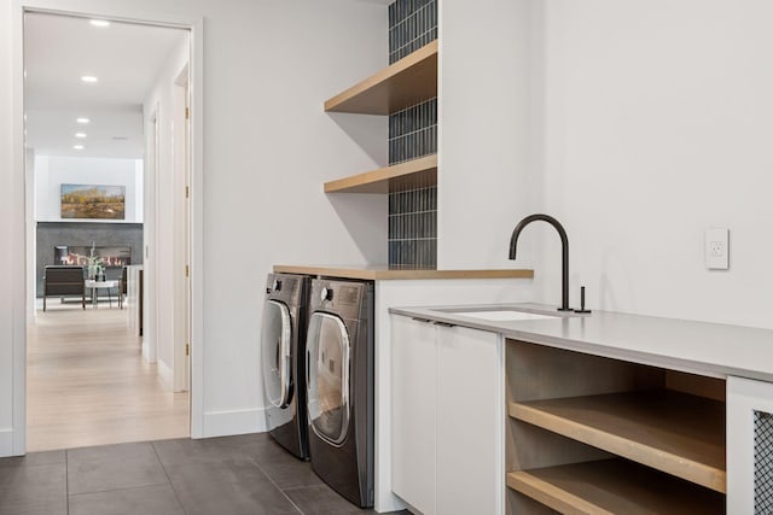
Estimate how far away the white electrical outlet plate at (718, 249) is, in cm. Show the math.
Opposite edges: (717, 228), (717, 270)
Real size ~ 12.4 cm
Apparent size = 270 - 228 = 42 px
Focal length ~ 760 px
Distance from the camera = focal length * real size / apparent size = 760 * 12.4 / 42 = 224.4 cm
